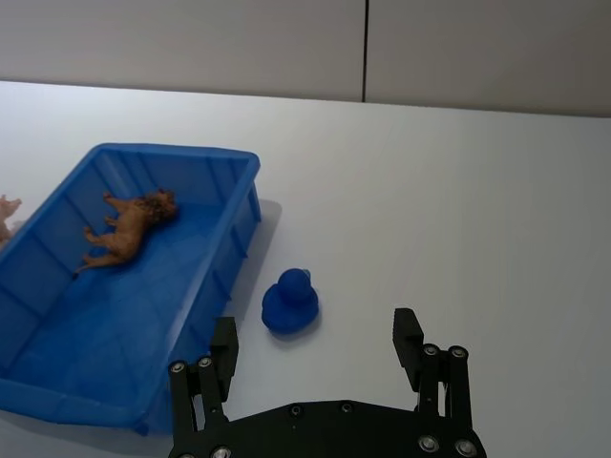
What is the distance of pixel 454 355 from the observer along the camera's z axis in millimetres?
147

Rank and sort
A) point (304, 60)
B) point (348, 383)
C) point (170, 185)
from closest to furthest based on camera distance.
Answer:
point (348, 383) → point (170, 185) → point (304, 60)

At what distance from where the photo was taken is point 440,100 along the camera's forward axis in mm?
502

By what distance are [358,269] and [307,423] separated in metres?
0.240

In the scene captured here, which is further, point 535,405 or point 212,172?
point 212,172

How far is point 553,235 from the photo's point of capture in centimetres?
35.0

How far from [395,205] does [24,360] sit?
14.25 inches

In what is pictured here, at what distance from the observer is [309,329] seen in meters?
0.311

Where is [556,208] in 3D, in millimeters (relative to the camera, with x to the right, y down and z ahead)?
(252, -21, 372)

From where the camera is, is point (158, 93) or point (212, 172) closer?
point (212, 172)

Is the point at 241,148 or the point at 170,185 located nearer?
the point at 170,185

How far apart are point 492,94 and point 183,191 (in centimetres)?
40.0

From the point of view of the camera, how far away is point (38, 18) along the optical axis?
1.855 feet

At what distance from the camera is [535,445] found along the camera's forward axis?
0.802 feet

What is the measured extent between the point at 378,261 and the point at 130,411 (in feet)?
0.750

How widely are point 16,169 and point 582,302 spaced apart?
0.647 m

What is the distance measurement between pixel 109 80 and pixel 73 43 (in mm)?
68

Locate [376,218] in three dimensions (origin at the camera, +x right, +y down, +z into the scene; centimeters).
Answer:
(7.4, -1.1, 38.3)

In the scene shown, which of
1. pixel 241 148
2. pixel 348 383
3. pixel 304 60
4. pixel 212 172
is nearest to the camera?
pixel 348 383

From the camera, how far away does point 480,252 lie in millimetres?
346

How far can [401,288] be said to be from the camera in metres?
0.328

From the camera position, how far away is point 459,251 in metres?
0.348

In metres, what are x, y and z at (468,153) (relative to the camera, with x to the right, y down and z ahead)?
(0.192, -0.089, 0.436)
